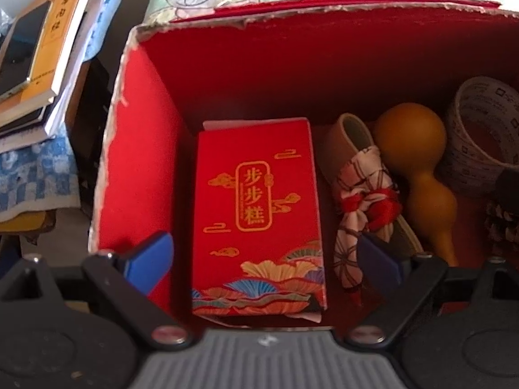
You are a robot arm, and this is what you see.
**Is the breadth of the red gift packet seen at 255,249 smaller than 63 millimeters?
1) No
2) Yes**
1

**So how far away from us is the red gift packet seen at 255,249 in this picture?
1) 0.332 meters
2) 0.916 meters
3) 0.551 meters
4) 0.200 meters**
4

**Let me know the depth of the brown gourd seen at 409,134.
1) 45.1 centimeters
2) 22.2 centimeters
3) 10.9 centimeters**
2

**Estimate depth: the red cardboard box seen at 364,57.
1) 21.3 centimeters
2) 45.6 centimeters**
1

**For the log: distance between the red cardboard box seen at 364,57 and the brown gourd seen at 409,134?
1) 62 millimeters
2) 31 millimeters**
1

